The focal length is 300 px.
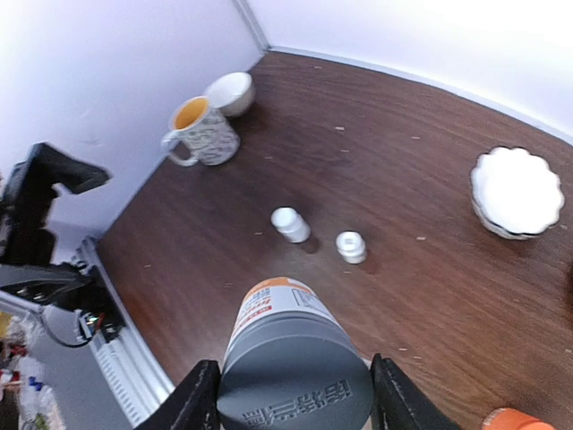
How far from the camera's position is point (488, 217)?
0.33 meters

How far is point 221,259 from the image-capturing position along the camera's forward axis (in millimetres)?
493

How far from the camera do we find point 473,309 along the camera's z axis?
322mm

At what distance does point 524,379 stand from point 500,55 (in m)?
0.48

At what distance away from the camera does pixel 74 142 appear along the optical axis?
1.817ft

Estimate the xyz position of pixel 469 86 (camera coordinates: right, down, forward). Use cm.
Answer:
(33.2, -23.4, 46.4)

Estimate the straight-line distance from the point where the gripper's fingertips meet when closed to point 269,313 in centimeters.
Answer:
2.4

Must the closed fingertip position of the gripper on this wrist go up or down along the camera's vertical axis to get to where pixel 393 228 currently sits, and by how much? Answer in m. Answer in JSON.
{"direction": "up", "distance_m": 0.032}

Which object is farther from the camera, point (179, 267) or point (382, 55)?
point (382, 55)

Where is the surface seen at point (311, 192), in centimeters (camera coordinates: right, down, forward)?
(3.3, -3.3, 49.1)

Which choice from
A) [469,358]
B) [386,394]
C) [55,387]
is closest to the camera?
[386,394]

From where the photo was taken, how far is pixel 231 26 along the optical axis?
0.71 m

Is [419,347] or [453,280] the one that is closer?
[419,347]

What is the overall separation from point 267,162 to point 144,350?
1.355ft

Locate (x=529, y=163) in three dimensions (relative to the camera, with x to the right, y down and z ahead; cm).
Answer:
(33.8, -7.0, 33.5)

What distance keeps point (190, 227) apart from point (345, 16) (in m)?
0.53

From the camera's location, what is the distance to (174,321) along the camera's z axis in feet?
1.54

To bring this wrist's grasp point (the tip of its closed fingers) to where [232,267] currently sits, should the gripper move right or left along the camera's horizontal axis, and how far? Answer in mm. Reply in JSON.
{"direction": "left", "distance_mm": 96}

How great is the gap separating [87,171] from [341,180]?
1.201 feet

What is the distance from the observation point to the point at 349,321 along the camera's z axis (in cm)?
37.6

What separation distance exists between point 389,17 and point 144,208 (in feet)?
2.12

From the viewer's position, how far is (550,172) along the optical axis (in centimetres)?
31.2

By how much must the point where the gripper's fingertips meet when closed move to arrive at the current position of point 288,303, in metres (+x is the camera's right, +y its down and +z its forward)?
(-0.003, -0.019, 0.023)

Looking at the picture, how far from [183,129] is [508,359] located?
23.79 inches

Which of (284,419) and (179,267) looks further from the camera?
(179,267)

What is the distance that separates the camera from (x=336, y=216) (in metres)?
0.46

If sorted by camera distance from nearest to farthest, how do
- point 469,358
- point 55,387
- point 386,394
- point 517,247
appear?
point 386,394
point 469,358
point 517,247
point 55,387
